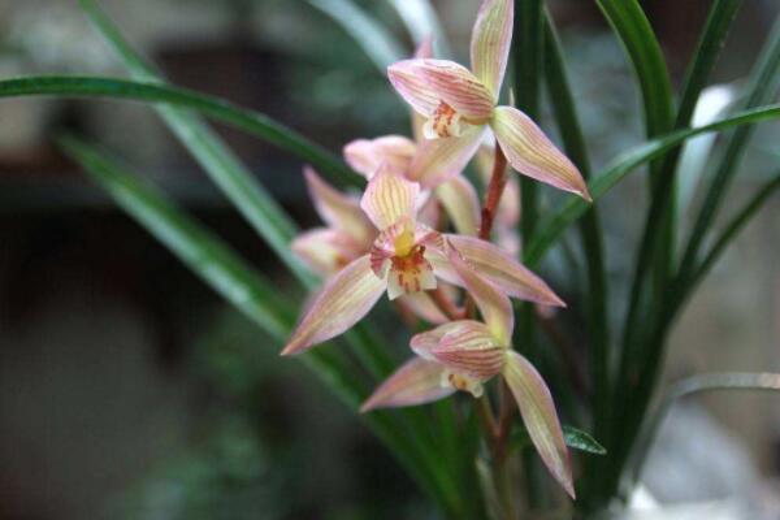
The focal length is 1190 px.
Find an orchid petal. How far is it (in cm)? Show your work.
Position in the image: (540, 417)
Edges: (511, 351), (573, 497)
Apparent span = √((573 − 511)² + (497 − 351)²) = 159 px
Physical span ≈ 3.6 cm
Depth = focal length × physical span / apparent span = 1190 × 3.6 / 159 = 26.9 cm
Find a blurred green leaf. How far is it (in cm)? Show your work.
Position in the image: (588, 224)
Edges: (549, 17), (603, 427)
Apparent span = √((603 − 549)² + (427 − 17)²) = 414 px
Physical span ≈ 11.3 cm
Depth = focal length × physical span / apparent span = 1190 × 11.3 / 414 = 32.5 cm
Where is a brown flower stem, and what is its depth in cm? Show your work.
Position in the image: (506, 401)
Edges: (495, 146), (508, 518)
Apparent span = √((508 − 495)² + (518 − 146)²) = 372 px
Physical span ≈ 9.2 cm
Depth = focal length × physical span / apparent span = 1190 × 9.2 / 372 = 29.4 cm
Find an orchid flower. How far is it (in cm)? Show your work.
Position in the image: (404, 264)
Edges: (308, 306), (495, 246)
Apparent span = √((495 − 308)² + (306 − 246)²) = 196 px
Physical span ≈ 4.4 cm
Depth = focal length × physical span / apparent span = 1190 × 4.4 / 196 = 26.7 cm
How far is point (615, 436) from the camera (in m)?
0.337
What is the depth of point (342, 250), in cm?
33.2
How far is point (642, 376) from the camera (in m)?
0.332
